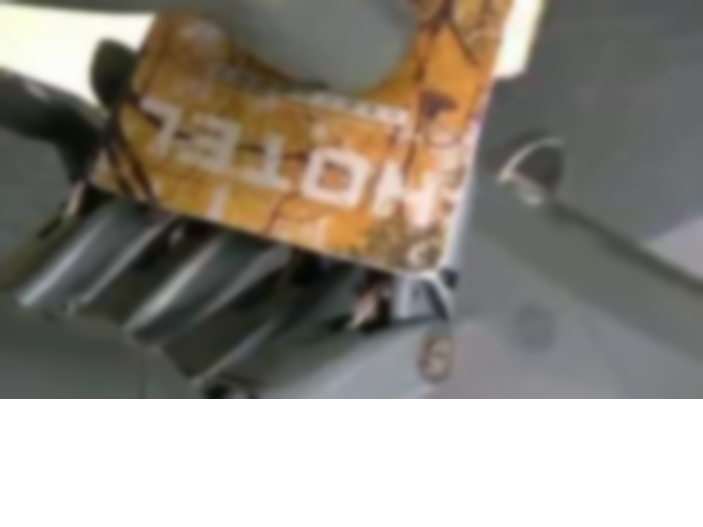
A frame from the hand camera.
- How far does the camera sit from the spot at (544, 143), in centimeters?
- 217 centimeters
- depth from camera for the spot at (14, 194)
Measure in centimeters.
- 116 centimeters
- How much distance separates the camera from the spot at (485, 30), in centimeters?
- 12 centimeters
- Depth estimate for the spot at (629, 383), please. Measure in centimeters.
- 133 centimeters
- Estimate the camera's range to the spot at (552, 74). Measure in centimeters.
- 208 centimeters
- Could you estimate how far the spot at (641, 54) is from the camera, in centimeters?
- 234 centimeters
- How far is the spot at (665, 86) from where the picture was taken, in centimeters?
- 253 centimeters
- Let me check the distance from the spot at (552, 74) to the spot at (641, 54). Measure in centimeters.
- 44 centimeters
